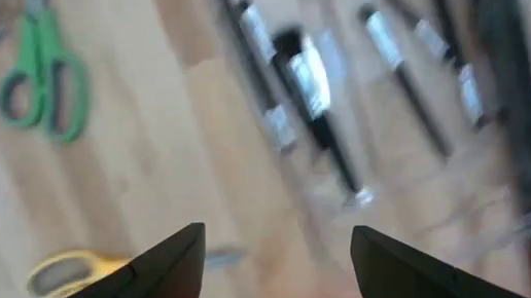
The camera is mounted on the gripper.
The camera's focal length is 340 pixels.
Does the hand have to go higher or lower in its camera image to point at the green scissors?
For pointing at the green scissors, the required shift in the wrist image is up.
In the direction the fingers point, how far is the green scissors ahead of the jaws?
Depth-wise, along the approach, the green scissors lie in front of the fingers by 19.9 centimeters.
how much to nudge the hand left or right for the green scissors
Laterally, the green scissors lie away from the gripper tips by 18.0 centimeters to the left.
